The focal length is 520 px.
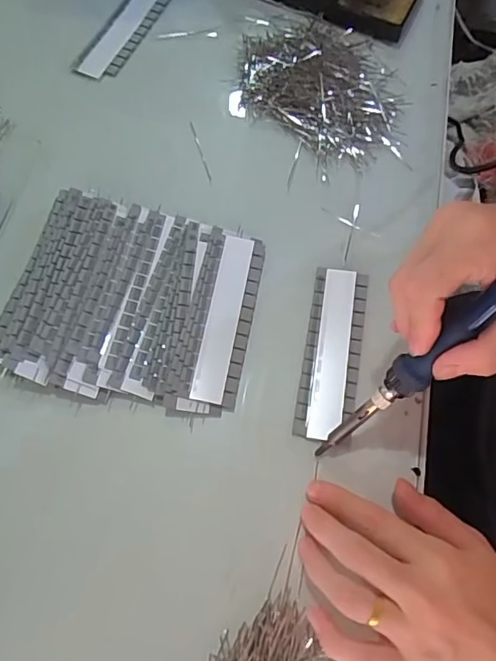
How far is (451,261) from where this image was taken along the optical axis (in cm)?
25.3

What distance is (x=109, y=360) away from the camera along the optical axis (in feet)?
1.14

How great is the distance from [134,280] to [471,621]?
29.0 centimetres

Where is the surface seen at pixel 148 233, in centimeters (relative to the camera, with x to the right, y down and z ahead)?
(-7.4, -7.2, 38.5)

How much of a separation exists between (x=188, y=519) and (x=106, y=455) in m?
0.08

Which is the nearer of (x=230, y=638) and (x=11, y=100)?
(x=230, y=638)

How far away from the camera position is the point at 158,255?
381 mm

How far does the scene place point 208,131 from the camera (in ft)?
1.44

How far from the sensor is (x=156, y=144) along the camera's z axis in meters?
0.43

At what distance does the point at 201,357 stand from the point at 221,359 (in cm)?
1.4

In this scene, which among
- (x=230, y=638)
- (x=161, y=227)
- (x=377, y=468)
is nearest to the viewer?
(x=230, y=638)

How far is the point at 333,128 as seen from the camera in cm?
43.5

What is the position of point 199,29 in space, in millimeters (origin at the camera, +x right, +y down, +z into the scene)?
(-45, -279, 476)

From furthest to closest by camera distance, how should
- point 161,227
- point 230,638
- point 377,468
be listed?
point 161,227 > point 377,468 > point 230,638

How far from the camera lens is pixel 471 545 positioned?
0.31m

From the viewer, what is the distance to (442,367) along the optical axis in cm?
27.5

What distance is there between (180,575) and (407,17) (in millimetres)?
518

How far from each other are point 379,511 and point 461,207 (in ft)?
0.59

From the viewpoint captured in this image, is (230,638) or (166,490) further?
(166,490)

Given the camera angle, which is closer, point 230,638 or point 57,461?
point 230,638

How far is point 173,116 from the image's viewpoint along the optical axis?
0.44m

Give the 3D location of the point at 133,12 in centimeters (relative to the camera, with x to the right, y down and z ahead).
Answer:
(-10.6, -29.6, 47.7)

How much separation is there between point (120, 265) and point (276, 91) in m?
0.21
